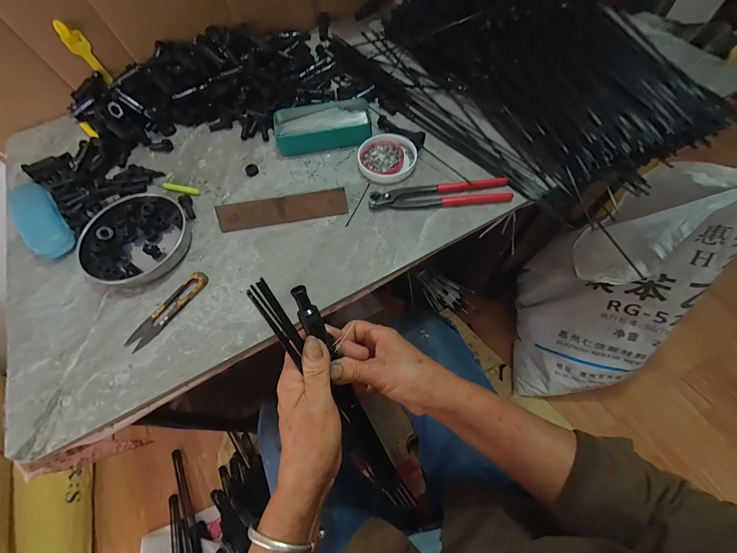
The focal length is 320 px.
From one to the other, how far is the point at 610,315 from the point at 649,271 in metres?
0.228

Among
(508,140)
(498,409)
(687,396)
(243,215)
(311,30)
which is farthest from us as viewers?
(687,396)

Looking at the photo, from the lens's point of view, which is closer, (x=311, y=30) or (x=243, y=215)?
(x=243, y=215)

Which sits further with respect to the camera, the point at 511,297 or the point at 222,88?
the point at 511,297

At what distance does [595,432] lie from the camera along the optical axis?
102.2 cm

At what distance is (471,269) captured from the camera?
0.992 m

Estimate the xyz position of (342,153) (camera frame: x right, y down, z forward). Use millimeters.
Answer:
(-43, -200, 518)

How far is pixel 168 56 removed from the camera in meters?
0.594

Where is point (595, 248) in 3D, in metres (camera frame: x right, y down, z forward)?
(0.514, -0.063, 0.719)

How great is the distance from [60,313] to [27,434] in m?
0.145

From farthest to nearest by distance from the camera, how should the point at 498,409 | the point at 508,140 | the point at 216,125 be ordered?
the point at 216,125 → the point at 508,140 → the point at 498,409

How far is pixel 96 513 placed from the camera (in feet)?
3.179

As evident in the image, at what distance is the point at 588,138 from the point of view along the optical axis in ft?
1.438

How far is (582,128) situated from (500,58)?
0.197 m

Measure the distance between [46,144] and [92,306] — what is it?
0.392 meters

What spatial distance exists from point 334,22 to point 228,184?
0.517 meters

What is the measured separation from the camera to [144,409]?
36.2cm

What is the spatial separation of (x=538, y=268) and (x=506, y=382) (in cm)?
40.7

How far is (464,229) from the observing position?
43.6 cm

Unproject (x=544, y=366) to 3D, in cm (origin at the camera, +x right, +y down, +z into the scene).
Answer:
(55.9, 28.5, 101.1)

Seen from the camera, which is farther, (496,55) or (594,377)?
(594,377)

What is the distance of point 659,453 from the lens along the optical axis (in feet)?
3.331

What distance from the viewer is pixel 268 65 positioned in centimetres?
63.9
